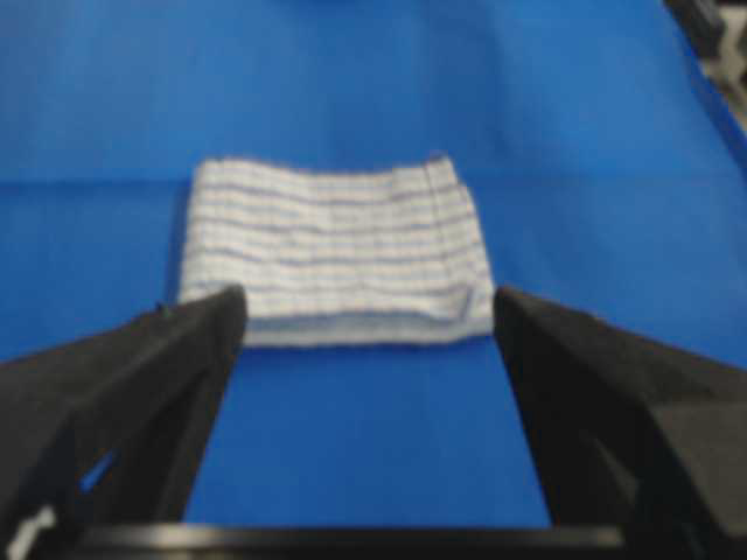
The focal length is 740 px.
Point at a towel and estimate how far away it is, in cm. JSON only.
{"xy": [336, 253], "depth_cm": 47.7}
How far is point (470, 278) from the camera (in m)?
0.463
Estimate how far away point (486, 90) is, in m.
0.611
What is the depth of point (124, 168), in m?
0.533
